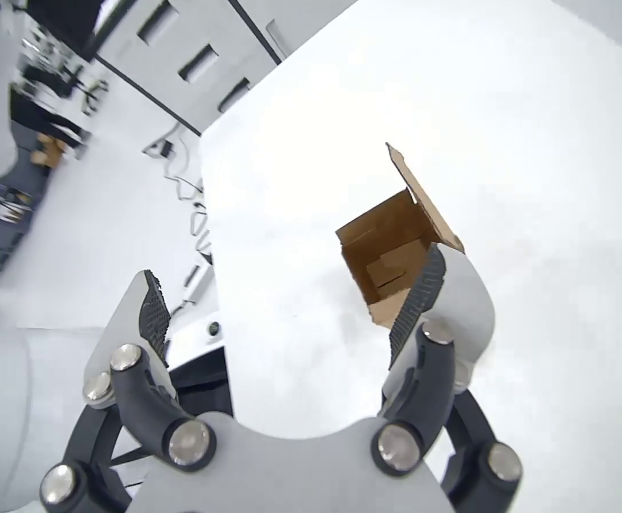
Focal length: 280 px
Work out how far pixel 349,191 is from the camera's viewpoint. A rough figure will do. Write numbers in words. thirty-seven centimetres
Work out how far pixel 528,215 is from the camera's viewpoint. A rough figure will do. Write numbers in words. twenty-six centimetres
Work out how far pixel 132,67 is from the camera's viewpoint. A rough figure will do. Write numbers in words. seventy-two centimetres
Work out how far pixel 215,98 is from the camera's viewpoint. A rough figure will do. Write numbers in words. eighty-four centimetres
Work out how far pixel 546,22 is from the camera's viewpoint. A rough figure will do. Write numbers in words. twenty-nine centimetres
